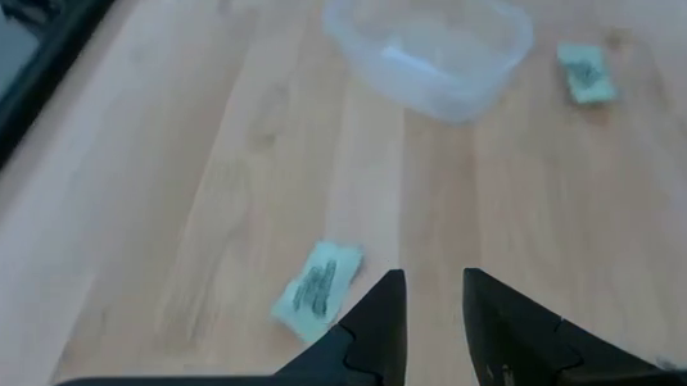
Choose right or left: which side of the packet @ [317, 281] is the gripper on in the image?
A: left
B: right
B: right
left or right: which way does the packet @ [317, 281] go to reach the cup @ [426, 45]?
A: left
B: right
B: right
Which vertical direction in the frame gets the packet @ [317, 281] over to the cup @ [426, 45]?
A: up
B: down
A: up
